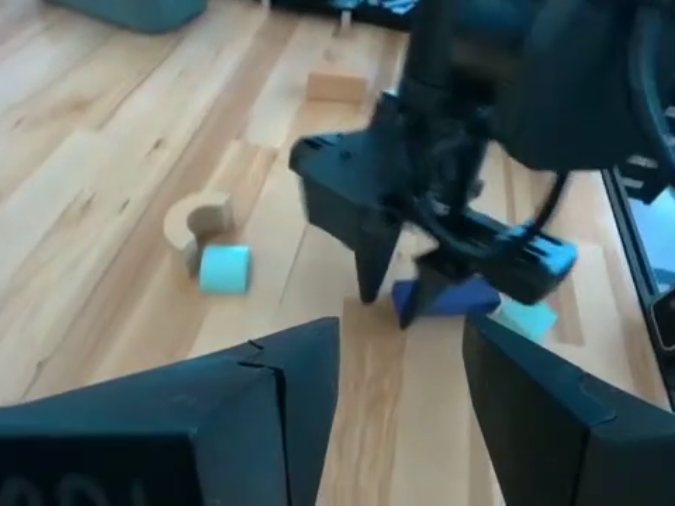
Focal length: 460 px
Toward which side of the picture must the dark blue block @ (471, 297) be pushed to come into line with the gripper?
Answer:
left
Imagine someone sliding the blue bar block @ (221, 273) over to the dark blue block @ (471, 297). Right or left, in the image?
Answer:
right
